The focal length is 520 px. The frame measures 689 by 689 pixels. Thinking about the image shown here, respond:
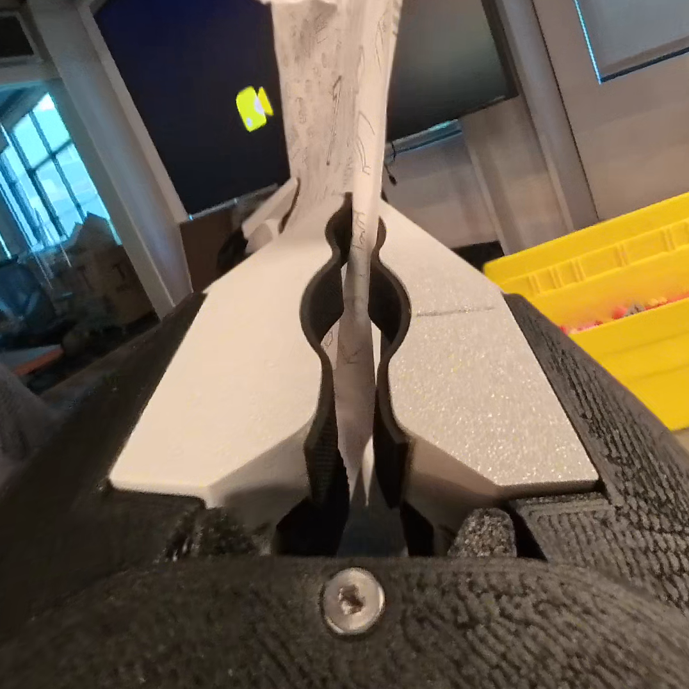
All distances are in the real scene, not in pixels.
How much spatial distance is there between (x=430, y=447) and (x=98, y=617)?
0.040 metres

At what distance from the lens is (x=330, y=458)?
83 millimetres

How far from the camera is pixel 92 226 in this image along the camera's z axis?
4.845 meters

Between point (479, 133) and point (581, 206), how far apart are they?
638 millimetres

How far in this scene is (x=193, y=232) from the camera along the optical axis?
4.494 metres

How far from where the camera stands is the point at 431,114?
138.4 centimetres

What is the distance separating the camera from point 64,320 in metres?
4.681

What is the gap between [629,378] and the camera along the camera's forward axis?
0.363 meters

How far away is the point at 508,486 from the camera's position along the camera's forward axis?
68 millimetres

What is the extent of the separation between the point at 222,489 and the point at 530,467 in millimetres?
39

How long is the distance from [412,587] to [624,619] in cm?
2.0

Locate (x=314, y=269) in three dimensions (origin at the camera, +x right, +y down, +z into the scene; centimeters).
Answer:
(-0.6, -1.5, 10.1)

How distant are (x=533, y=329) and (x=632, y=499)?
30 mm

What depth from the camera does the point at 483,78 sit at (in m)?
1.244

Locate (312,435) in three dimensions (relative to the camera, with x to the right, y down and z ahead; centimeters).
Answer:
(-0.4, 1.2, 7.5)

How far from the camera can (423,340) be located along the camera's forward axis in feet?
0.286

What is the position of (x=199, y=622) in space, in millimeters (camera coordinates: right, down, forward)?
(-14, 25, 55)
